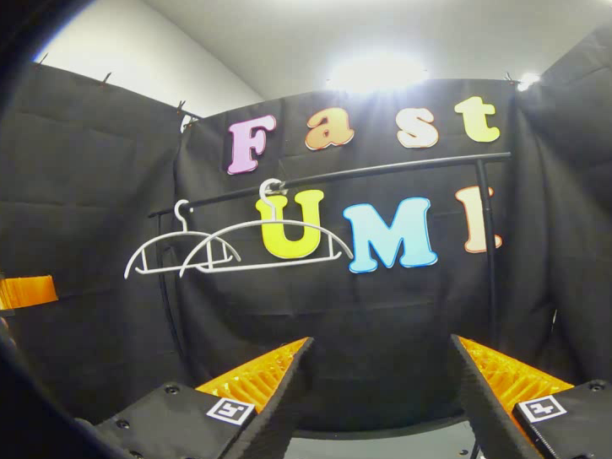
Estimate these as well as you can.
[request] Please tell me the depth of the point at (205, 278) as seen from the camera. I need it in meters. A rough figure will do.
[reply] 1.16 meters, roughly.
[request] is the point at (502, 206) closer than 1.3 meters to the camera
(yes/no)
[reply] yes
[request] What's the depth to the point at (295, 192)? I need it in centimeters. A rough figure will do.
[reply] Looks like 113 centimeters.
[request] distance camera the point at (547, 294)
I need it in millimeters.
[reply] It's about 743 millimeters away.
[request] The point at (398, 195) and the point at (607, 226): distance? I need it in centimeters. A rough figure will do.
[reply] Close to 80 centimeters.
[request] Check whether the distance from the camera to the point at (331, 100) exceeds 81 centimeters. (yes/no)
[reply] yes
